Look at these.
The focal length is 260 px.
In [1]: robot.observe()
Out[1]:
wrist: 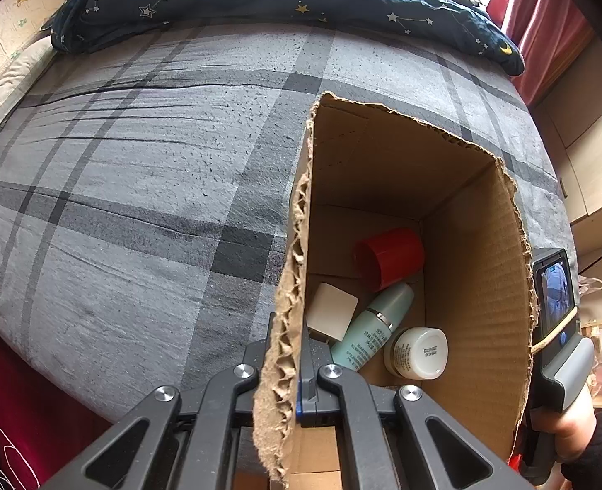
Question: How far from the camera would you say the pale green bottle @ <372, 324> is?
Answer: 17.0 cm

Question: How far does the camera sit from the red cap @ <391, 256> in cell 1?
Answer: 18.1 cm

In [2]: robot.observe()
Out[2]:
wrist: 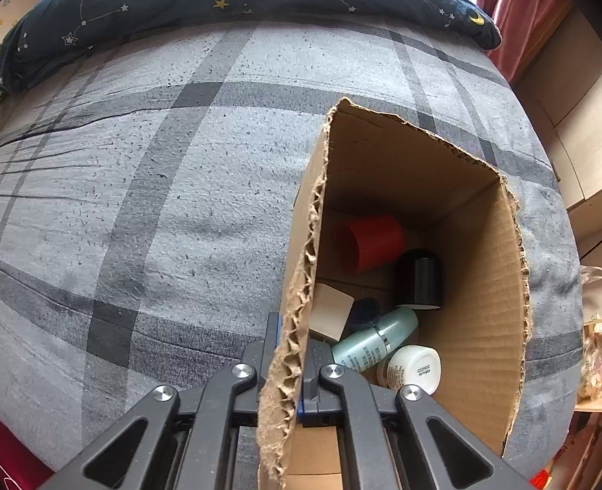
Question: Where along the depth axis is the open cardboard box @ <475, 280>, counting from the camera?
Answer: 16.1 cm

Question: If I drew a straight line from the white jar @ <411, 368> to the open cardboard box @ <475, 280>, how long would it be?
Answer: 8.3 cm

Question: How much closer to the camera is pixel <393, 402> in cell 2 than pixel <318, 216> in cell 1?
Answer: 15.2 cm

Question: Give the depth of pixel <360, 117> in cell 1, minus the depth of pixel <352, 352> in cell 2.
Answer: -2.9 cm

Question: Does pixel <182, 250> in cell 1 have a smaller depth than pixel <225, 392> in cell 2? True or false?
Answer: false

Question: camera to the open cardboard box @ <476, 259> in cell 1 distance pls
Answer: 16.0 cm

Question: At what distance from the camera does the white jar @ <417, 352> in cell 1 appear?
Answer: 15.5 cm

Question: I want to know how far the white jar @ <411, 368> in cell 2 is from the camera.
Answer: 15.8 cm

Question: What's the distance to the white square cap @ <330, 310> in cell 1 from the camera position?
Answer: 16.4 cm

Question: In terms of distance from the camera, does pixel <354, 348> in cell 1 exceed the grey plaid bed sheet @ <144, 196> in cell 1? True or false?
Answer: false

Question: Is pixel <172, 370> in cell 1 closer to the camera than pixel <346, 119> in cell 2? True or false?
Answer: false

